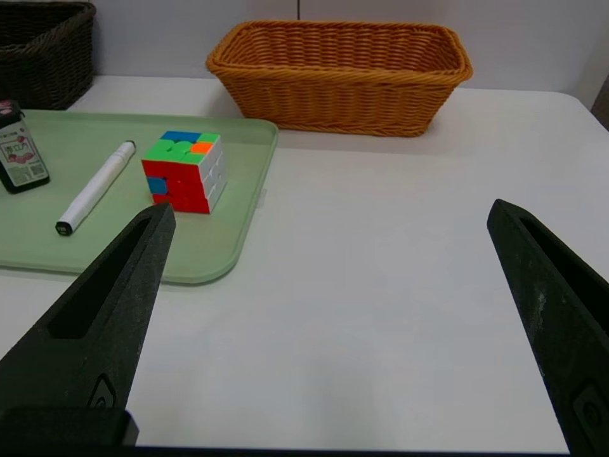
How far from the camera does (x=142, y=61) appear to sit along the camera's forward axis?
0.65 m

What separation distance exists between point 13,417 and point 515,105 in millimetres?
642

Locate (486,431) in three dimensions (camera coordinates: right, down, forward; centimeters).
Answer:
(10.4, 11.7, 23.7)

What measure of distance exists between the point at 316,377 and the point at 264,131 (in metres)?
0.33

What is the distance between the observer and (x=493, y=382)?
10.23 inches

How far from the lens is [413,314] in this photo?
30.0cm

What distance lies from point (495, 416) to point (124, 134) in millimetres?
481

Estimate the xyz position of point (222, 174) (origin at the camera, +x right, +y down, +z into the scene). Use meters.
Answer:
(-0.081, -0.054, 0.407)

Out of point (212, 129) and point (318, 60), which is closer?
point (212, 129)

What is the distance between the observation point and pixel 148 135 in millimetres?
503

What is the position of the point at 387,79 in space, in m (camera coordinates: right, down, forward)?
(0.085, -0.152, 0.424)

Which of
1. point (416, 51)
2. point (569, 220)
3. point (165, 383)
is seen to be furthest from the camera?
point (416, 51)

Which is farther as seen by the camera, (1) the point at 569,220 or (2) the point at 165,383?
(1) the point at 569,220

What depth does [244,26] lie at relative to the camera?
1.850 feet

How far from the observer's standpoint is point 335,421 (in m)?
0.24

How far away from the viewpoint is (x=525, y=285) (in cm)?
9.8

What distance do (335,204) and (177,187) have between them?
0.486 feet

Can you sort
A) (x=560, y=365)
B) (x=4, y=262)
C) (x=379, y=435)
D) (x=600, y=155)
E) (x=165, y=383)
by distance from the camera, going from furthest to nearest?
(x=600, y=155)
(x=4, y=262)
(x=165, y=383)
(x=379, y=435)
(x=560, y=365)

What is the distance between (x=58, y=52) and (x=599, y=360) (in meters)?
0.64

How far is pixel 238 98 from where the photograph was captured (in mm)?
485

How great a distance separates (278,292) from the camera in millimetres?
315

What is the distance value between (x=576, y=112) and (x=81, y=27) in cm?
68.5

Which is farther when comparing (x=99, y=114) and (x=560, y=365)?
(x=99, y=114)
